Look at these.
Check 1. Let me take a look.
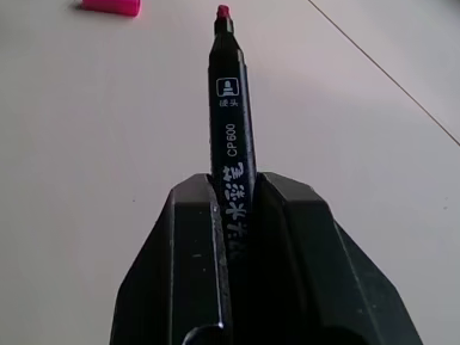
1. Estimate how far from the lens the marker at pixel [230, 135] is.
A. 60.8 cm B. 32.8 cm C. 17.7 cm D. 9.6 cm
D. 9.6 cm
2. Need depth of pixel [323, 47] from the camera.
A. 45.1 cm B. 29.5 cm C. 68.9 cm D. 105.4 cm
B. 29.5 cm
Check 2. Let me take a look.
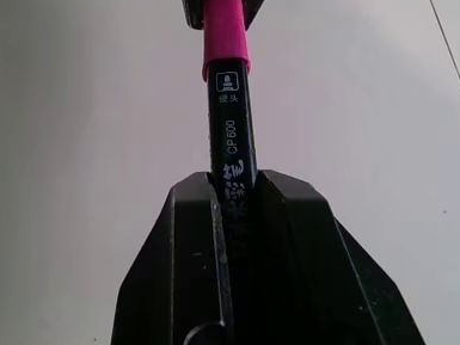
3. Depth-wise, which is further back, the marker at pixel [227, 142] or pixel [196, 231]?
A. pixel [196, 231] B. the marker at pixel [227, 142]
B. the marker at pixel [227, 142]
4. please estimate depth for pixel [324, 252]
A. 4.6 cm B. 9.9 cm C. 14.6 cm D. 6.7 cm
D. 6.7 cm
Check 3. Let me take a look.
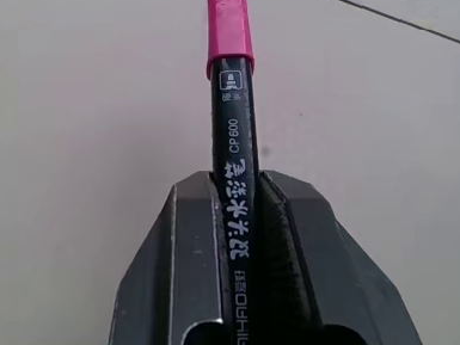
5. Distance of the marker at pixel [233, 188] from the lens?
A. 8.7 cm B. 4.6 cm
A. 8.7 cm
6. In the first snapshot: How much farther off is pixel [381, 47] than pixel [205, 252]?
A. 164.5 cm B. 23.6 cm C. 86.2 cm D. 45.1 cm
B. 23.6 cm
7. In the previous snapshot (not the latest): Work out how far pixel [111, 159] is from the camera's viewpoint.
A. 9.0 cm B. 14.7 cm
B. 14.7 cm
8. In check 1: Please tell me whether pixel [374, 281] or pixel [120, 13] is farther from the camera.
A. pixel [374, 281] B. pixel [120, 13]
B. pixel [120, 13]
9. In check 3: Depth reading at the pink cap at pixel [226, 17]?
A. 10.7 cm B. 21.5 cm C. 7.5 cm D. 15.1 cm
A. 10.7 cm
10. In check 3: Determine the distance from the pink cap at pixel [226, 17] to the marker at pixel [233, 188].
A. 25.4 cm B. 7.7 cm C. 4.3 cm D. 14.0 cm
C. 4.3 cm
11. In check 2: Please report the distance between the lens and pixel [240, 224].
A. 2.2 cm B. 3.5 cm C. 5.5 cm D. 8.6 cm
D. 8.6 cm
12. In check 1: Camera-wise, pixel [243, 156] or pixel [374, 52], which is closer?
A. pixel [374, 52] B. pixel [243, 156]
B. pixel [243, 156]
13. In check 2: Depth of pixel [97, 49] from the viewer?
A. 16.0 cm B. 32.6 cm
A. 16.0 cm
